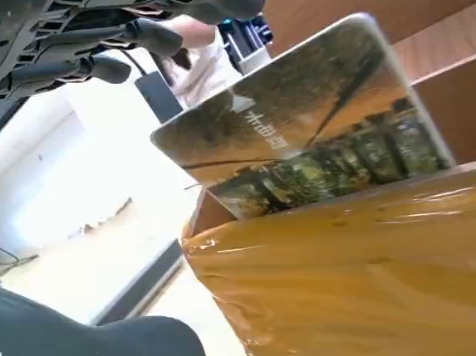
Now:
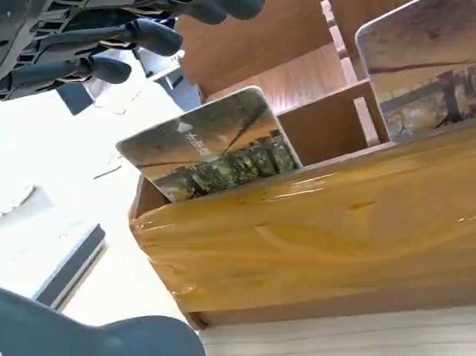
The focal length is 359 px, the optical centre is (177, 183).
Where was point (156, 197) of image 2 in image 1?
[219, 211]
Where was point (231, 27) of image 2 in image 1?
out of view
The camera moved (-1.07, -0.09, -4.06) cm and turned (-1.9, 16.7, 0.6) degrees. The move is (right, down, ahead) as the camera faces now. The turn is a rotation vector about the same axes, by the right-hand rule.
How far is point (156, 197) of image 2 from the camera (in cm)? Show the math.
Same point in image 1: (219, 211)
Lens distortion: small
With the camera's turn undone = (219, 211) rotated by (1.9, -16.7, -0.6) degrees = (114, 199)
Disparity in x = 114 - 156 = -42 px
Pixels from centre = 114 - 177 = -63 px
Depth = (focal length * move right - pixels from centre * move ahead) / disparity = (359 * (-1.07) - (-63) * (-4.06)) / (-42) = (-384.13 - 255.78) / (-42) = -639.91 / (-42) = 15.2 cm
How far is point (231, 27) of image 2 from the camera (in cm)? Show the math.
Same point in image 1: out of view, so can't triangulate
Depth ≈ 23.3 cm
